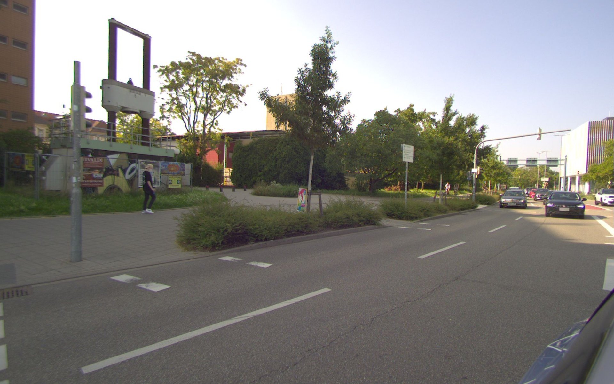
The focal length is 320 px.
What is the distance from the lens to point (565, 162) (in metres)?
60.4

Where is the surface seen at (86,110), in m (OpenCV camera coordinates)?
(-4.09, -1.41, 5.99)

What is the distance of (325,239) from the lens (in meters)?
8.69

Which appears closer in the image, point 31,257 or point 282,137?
point 31,257

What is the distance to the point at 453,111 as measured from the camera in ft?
60.9

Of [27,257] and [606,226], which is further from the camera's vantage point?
[606,226]

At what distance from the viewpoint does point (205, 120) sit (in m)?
43.7

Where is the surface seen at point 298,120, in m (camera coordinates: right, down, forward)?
(-0.14, -1.86, 9.01)

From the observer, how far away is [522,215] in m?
17.8

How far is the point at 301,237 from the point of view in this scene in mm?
8591

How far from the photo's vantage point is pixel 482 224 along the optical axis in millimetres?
12994

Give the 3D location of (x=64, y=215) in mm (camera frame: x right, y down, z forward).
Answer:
(-7591, 832, 10102)

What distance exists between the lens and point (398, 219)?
45.9ft

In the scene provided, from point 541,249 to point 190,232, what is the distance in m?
8.44

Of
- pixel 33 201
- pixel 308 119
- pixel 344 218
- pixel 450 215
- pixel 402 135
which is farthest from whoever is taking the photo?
pixel 402 135

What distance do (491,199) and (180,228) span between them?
29060 millimetres

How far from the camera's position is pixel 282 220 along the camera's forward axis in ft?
27.7

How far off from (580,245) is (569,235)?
2.30 meters

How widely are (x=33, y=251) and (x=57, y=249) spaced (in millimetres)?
366

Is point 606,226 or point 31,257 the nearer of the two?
point 31,257

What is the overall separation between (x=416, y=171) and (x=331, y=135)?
62.3 feet

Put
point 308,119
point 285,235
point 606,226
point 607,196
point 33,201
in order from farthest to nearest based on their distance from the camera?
point 607,196 → point 606,226 → point 33,201 → point 308,119 → point 285,235

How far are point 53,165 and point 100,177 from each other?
2.64 meters
